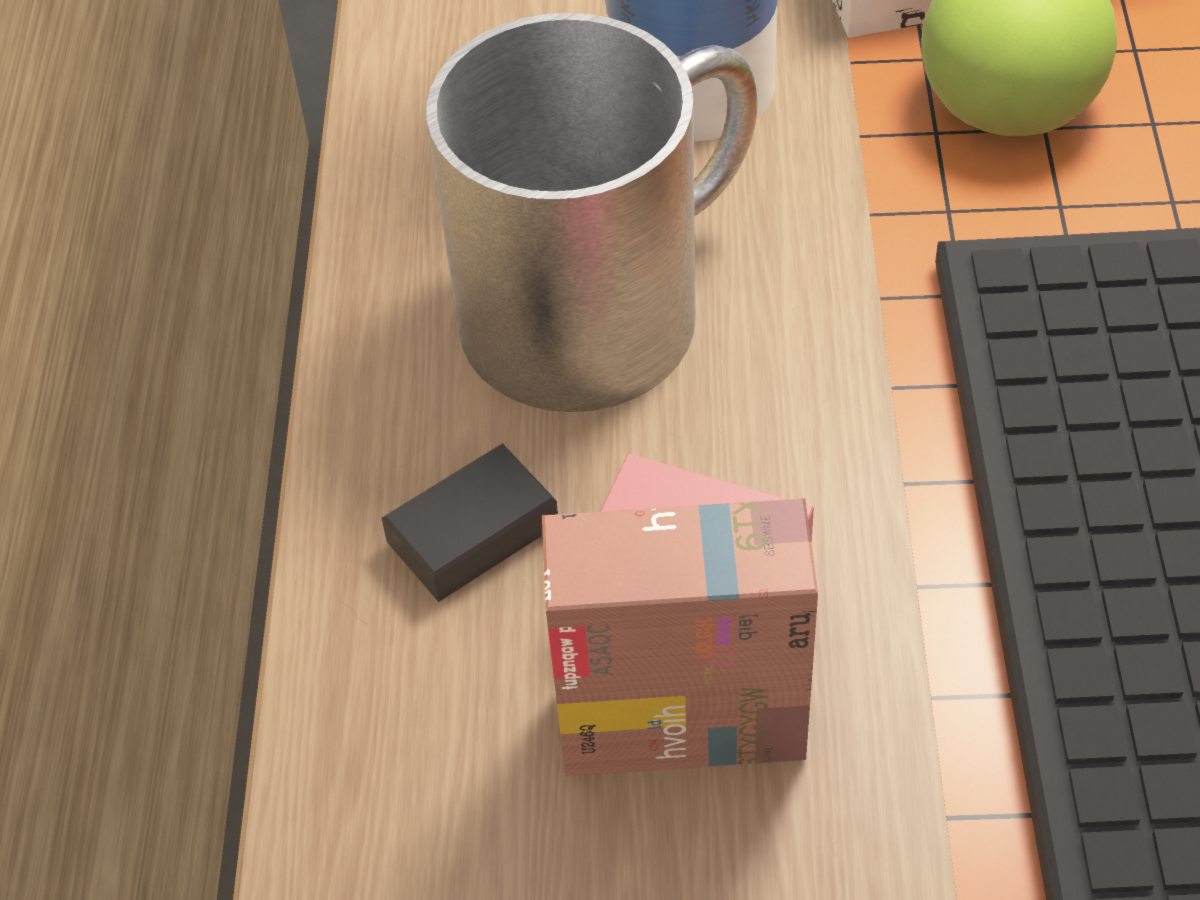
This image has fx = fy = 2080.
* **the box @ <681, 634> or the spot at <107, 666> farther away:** the spot at <107, 666>
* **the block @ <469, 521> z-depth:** 0.624 m
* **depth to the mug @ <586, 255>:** 0.609 m
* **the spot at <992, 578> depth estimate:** 0.614 m
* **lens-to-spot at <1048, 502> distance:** 0.616 m
